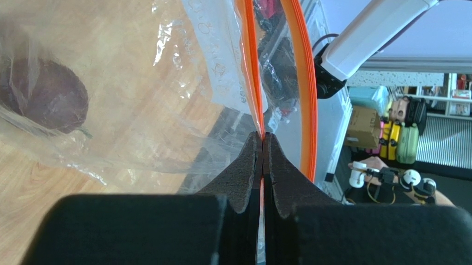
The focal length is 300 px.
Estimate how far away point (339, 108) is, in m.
1.012
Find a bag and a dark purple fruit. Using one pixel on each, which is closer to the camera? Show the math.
Bag: at (407, 150), depth ≈ 366.5 cm
Dark purple fruit: at (51, 105), depth ≈ 26.7 cm
Compare the depths: 26.7 < 366.5
Closer: dark purple fruit
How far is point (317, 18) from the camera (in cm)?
78.4
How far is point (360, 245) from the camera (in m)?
0.030
